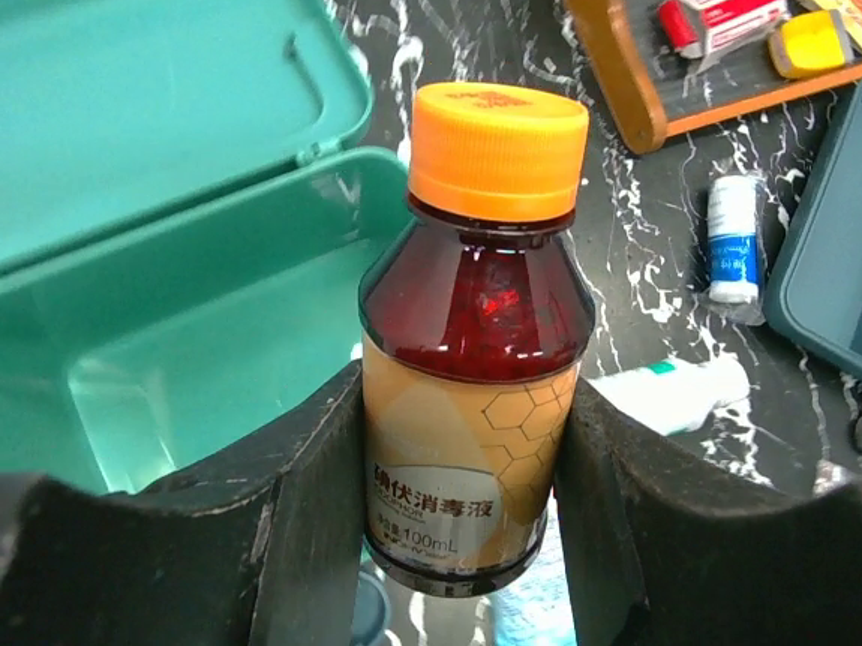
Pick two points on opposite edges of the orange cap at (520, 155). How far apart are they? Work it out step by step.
Physical span: about 2.8 cm
Edges: (412, 143), (581, 162)
Span in pixels = sqrt((581 - 412)^2 + (162 - 143)^2) = 170 px
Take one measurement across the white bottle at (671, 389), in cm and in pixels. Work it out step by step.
Physical span: about 4.2 cm
Edges: (664, 361), (682, 430)
Span in pixels = sqrt((682 - 664)^2 + (430 - 361)^2) = 71 px
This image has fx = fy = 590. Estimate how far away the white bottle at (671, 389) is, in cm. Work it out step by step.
Distance from the camera = focal length * physical span / span in pixels = 590 * 4.2 / 71 = 34.9 cm
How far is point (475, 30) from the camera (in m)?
0.412
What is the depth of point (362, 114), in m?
0.281
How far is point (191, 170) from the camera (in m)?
0.277
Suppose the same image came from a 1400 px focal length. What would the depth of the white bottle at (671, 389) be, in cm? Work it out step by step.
Distance from the camera = focal length * physical span / span in pixels = 1400 * 4.2 / 71 = 82.8 cm
